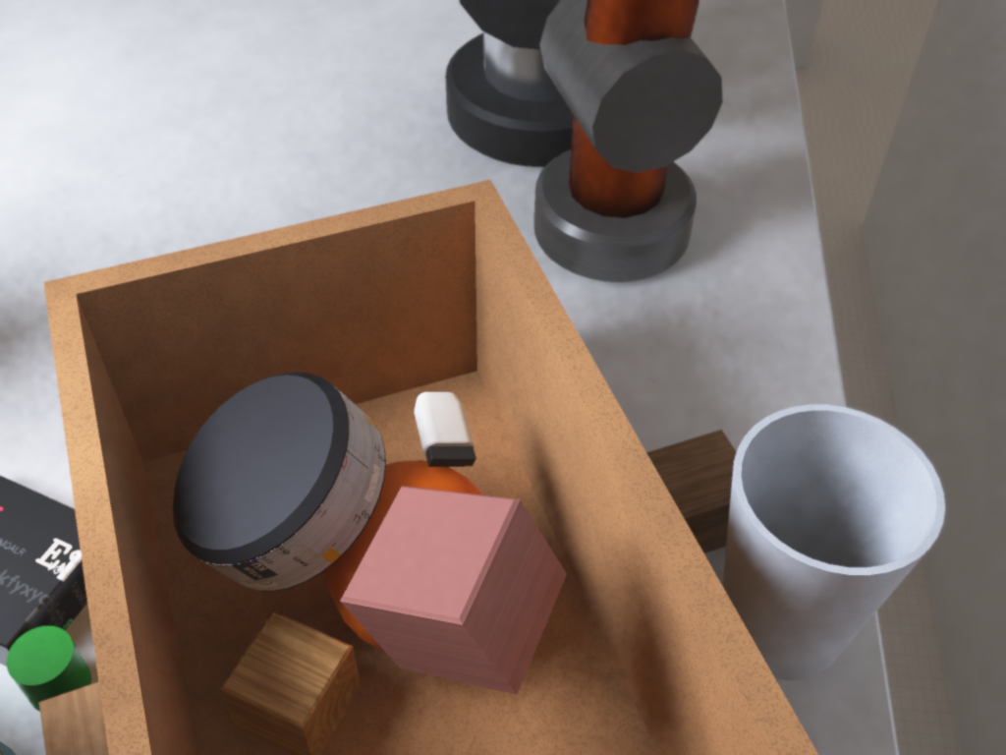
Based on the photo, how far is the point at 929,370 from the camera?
127.1 centimetres

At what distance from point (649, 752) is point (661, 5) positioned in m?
0.339

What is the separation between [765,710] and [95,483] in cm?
24.3

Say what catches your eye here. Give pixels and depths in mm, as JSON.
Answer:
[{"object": "plug", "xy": [444, 430], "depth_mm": 457}, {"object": "can", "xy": [279, 482], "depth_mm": 414}]

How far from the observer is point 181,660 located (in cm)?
47.3

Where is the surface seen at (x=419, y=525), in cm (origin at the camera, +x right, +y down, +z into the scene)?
(-2.9, 5.1, 37.9)

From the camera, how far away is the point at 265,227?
664 millimetres

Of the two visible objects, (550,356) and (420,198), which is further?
(420,198)

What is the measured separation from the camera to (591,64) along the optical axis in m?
0.547

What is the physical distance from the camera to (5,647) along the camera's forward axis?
451mm

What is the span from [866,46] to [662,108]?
155.5 cm

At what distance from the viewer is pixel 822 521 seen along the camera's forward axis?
1.558 ft

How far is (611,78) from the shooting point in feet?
1.752

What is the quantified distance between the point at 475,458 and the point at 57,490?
0.223 metres

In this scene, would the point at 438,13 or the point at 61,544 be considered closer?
the point at 61,544

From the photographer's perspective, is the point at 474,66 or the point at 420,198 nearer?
the point at 420,198

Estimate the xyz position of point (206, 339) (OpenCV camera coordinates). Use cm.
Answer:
(-13.5, -1.7, 50.0)

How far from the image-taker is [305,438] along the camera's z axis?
0.420 metres
